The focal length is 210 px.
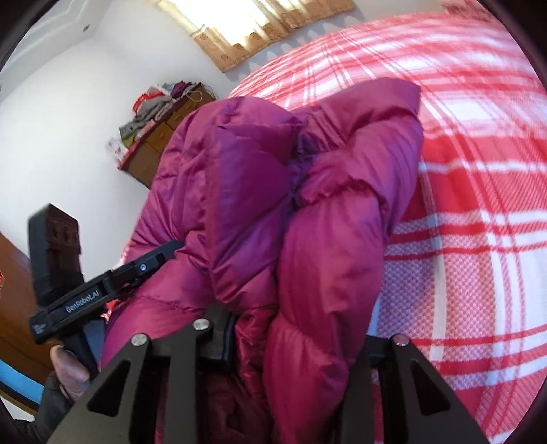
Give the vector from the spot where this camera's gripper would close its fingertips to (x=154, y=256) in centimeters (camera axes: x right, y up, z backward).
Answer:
(-8.1, 2.0, -0.5)

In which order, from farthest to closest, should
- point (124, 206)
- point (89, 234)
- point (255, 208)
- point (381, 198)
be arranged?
point (124, 206) → point (89, 234) → point (255, 208) → point (381, 198)

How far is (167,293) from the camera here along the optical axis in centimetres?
11.1

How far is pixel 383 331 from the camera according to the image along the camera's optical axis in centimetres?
7.6

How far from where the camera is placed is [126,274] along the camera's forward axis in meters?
0.116

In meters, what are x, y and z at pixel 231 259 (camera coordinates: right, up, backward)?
(-0.014, -0.010, -0.083)

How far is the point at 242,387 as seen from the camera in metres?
0.068

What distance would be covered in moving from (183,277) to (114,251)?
1.926 meters

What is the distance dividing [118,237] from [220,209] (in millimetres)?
1992

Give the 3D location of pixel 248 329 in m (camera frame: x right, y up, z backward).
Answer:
(-0.007, -0.037, -0.076)

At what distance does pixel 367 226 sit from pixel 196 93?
2.359 metres

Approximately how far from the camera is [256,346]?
0.073 metres

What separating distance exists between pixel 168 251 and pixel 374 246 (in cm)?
13.4

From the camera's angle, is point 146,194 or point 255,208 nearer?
point 255,208

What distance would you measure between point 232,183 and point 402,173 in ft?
0.231

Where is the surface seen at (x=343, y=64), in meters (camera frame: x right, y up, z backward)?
(0.145, 0.318, -0.278)

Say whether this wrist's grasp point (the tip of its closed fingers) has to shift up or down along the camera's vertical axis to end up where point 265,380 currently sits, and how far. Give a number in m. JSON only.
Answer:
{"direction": "down", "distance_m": 0.020}

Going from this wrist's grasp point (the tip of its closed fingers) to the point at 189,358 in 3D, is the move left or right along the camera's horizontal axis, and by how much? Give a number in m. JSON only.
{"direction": "left", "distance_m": 0.027}

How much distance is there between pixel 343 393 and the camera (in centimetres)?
4.7

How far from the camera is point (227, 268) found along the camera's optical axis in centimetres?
8.2

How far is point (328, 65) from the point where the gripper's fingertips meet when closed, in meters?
0.445

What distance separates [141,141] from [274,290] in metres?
1.746

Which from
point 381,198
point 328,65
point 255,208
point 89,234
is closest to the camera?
point 381,198

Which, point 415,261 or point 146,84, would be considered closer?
point 415,261

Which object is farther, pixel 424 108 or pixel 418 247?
pixel 424 108

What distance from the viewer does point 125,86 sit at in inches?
61.02

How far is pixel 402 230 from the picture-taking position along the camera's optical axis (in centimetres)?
9.4
